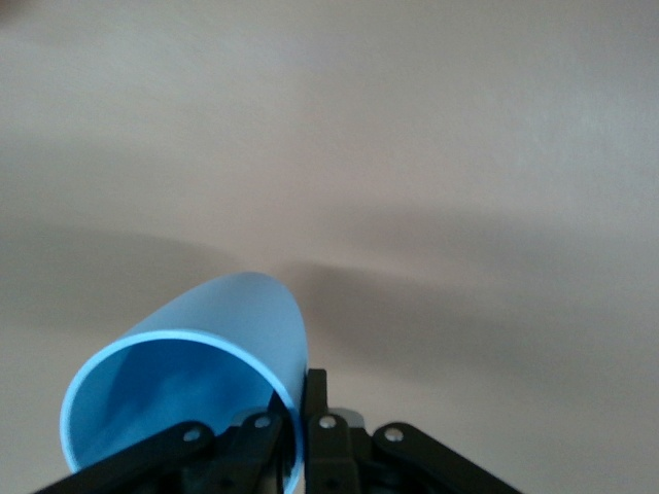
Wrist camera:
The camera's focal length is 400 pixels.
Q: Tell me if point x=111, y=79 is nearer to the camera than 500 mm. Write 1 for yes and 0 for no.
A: 1
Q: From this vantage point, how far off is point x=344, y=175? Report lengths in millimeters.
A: Around 281 mm
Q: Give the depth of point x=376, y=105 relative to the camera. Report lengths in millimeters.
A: Around 268 mm
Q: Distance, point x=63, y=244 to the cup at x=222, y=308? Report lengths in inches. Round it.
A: Around 9 in
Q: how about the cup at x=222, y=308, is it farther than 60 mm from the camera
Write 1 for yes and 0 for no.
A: 1
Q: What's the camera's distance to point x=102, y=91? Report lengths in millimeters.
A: Around 266 mm
